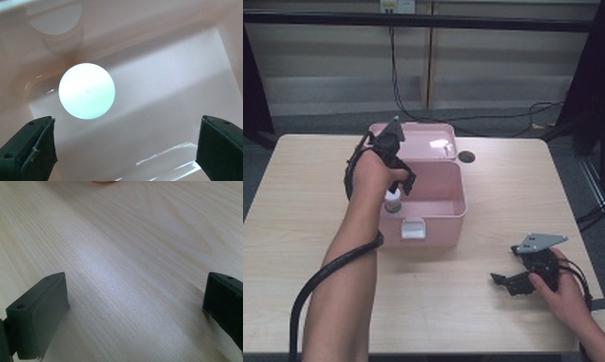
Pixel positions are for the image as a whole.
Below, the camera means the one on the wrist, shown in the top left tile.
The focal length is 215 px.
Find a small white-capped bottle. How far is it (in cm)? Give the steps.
Pixel: (87, 92)
Endpoints: (66, 71), (106, 110)
Apparent size = sqrt((106 - 66)^2 + (110 - 71)^2) = 56 px
Physical size: about 4.0 cm
Distance from the camera = focal length * physical size / apparent size = 215 * 4.0 / 56 = 15.4 cm
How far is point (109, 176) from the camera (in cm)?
21.4
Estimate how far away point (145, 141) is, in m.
0.216
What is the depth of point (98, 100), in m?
0.153
